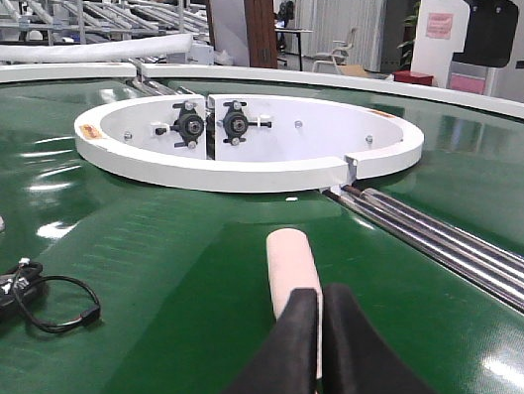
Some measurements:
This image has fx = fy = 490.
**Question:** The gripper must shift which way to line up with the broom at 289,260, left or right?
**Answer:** Left.

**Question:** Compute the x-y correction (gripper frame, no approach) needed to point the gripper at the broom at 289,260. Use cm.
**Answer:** Left: 1.9cm, then down: 12.0cm.

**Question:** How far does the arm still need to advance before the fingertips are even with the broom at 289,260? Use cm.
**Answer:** 25.5cm.

